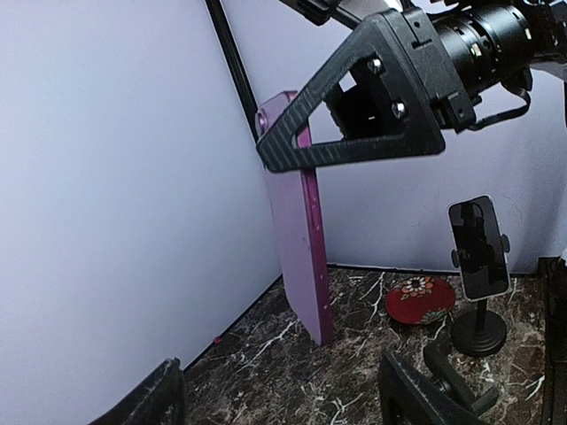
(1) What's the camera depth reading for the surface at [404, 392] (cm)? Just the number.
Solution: 6.7
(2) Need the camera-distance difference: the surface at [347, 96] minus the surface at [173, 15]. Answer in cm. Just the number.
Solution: -45.9
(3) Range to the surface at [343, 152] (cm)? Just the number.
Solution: 12.6
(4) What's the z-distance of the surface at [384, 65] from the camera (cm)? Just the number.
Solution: 11.1
